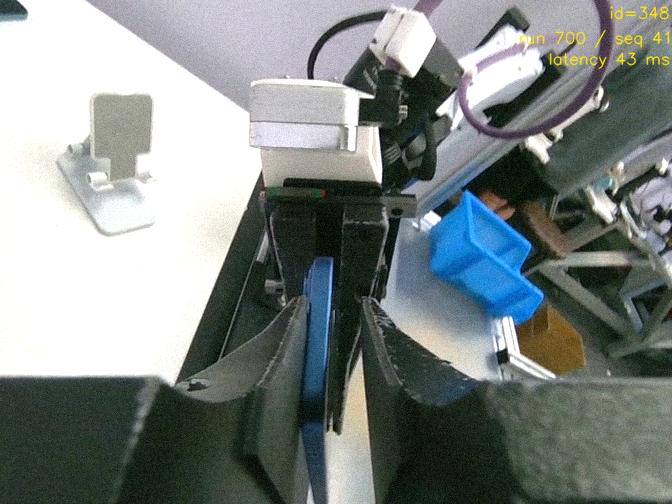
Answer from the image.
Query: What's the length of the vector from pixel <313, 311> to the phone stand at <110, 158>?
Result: about 37.0 centimeters
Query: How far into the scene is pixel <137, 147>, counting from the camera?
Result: about 43.2 centimeters
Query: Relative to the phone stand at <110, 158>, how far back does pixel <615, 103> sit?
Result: about 134.2 centimeters
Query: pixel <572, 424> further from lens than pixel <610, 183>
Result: no
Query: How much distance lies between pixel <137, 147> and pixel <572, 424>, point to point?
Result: about 48.0 centimeters
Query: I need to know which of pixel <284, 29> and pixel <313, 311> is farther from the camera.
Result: pixel <284, 29>
